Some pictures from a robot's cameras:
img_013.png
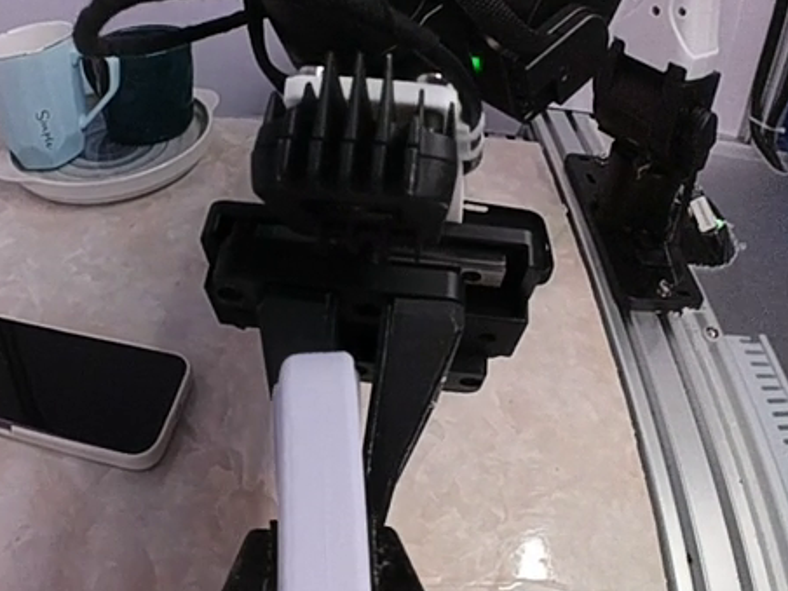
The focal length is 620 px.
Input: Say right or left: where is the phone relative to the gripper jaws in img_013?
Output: left
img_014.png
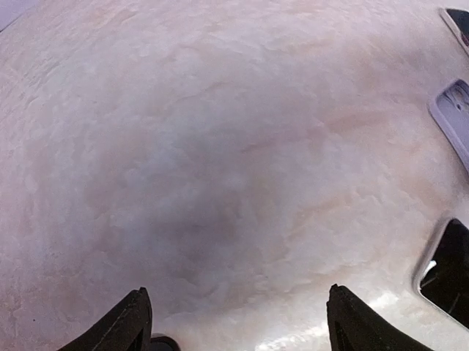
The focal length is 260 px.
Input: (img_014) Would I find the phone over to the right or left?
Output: right
